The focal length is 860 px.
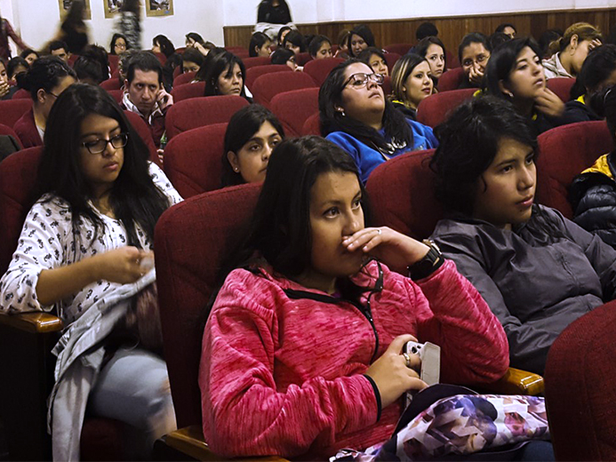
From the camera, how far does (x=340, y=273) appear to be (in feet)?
4.78

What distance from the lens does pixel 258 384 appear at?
4.27 ft

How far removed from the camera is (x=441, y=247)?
5.96 ft

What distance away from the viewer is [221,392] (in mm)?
1289

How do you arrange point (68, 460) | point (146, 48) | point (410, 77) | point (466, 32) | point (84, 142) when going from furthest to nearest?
point (146, 48), point (466, 32), point (410, 77), point (84, 142), point (68, 460)

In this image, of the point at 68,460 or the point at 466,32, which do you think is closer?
the point at 68,460

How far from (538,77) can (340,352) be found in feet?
7.16

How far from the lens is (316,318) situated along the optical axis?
1.44 m

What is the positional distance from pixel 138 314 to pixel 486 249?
2.46ft

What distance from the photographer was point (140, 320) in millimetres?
1796

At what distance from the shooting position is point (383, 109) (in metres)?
3.04

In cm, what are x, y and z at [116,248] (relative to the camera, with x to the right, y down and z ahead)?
(-44, 4, 198)

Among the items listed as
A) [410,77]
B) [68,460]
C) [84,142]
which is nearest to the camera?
[68,460]

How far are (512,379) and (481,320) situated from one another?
0.43ft

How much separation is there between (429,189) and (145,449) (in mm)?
861

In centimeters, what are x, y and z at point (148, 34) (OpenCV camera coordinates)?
(-229, -284, 1239)

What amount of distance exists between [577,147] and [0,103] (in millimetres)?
2910

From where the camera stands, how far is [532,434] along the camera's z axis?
4.21 ft

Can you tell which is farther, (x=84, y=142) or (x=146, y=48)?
(x=146, y=48)

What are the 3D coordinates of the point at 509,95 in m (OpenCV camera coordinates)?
(0.79, -0.53, 3.33)

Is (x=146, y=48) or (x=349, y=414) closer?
(x=349, y=414)

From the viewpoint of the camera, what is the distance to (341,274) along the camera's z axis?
1466 mm

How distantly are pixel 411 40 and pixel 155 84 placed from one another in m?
6.91
